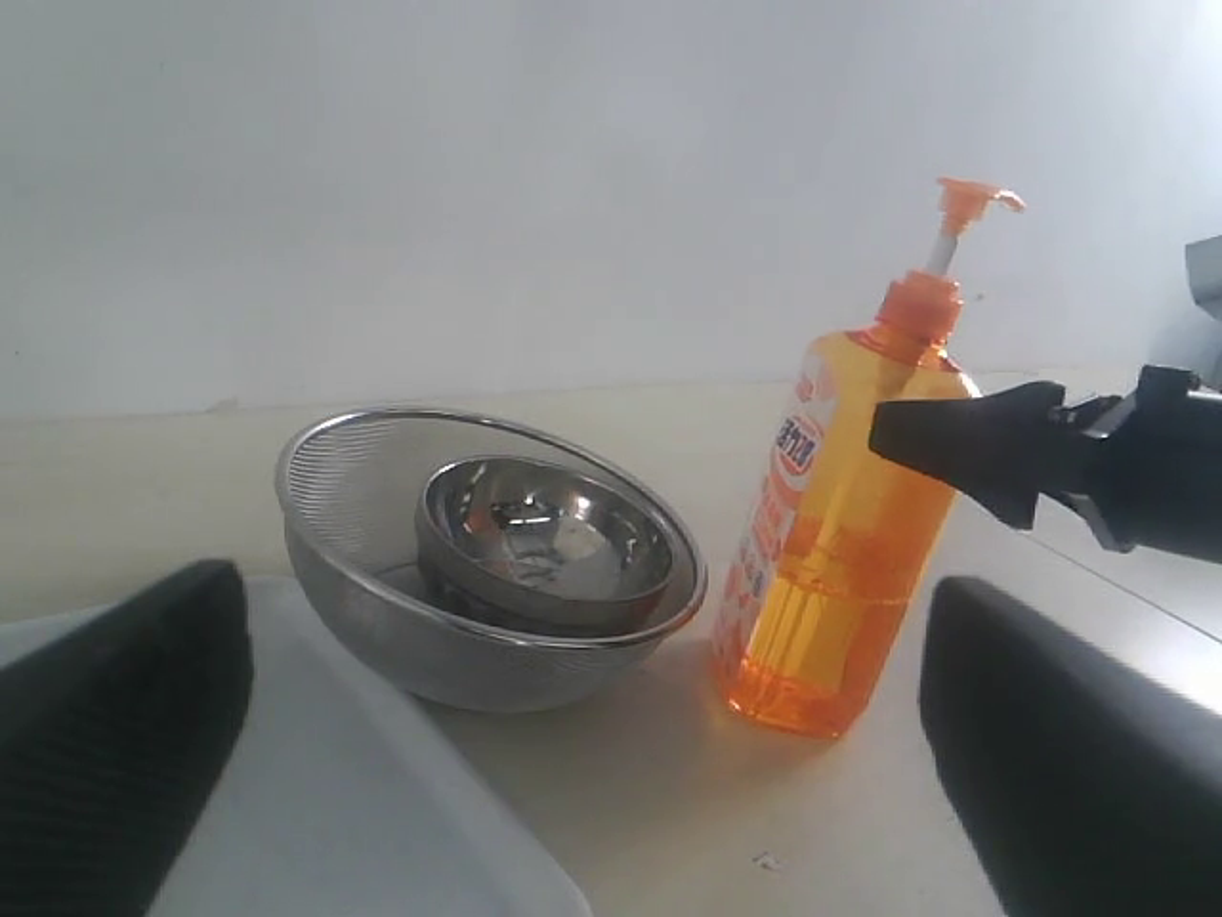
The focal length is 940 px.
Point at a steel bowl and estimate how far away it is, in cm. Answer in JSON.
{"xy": [354, 472], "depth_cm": 45.0}
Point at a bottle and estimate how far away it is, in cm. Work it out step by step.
Pixel: (842, 530)
Opposite edges: (775, 725), (962, 181)
Size in pixels = √((962 − 775)² + (725 − 181)²) = 575 px
Physical size ≈ 28.2 cm
Depth = focal length × physical size ÷ size in pixels = 940 × 28.2 ÷ 575 = 46.1 cm
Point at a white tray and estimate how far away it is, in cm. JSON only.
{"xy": [346, 812], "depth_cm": 36.7}
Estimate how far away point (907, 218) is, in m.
1.145
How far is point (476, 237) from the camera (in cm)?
74.9
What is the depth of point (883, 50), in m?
0.969
